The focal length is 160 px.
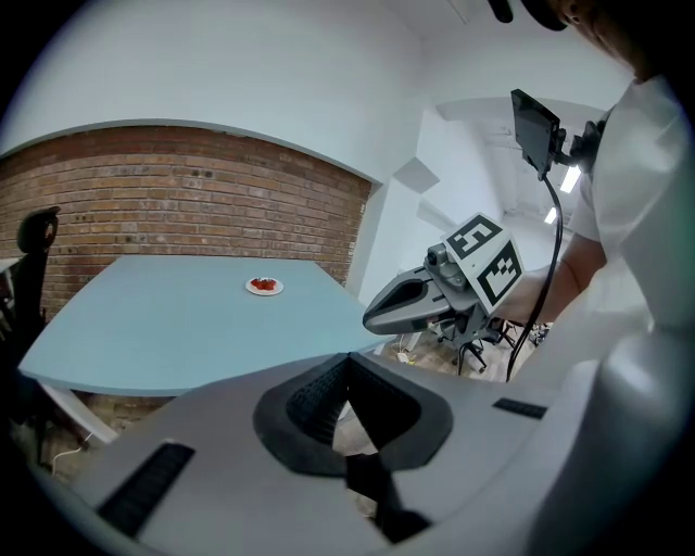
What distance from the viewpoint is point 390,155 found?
100.8cm

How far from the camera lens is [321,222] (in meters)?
1.095

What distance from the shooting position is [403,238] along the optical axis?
134.7 centimetres

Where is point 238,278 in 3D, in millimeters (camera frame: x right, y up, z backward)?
(-489, -8, -658)

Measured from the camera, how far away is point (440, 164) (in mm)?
1019

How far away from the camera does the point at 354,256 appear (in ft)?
4.464

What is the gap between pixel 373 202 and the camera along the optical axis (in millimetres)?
1184

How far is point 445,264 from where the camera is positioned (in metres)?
0.176

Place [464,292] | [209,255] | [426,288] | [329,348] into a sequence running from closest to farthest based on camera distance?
[464,292] → [426,288] → [329,348] → [209,255]

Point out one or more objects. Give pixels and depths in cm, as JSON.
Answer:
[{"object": "plate", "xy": [251, 288], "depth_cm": 59.1}]

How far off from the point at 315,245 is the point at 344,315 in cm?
66.1

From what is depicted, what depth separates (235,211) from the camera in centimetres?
76.4

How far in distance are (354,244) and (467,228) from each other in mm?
1204

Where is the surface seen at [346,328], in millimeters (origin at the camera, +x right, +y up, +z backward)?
(-1, -185, -569)

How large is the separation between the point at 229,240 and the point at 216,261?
143mm

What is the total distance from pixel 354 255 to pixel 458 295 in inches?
48.35

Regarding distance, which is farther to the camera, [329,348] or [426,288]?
[329,348]

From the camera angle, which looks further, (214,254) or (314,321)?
(214,254)
